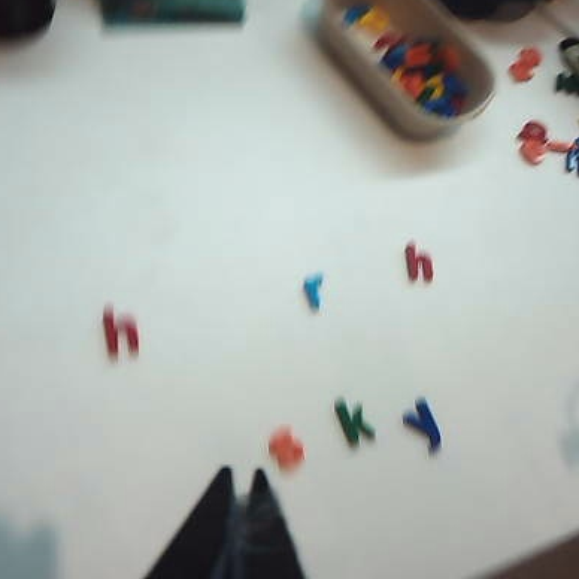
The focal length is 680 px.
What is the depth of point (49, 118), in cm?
52.6
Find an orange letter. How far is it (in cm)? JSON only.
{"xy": [287, 449], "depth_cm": 46.1}
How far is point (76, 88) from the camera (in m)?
0.55
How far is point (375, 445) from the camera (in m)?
0.48
